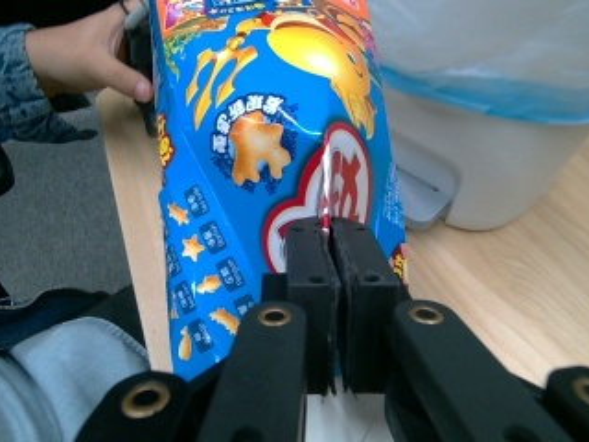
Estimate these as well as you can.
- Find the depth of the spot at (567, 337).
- roughly 27.5 cm
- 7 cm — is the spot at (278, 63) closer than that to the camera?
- nope
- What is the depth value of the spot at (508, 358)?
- roughly 26.8 cm
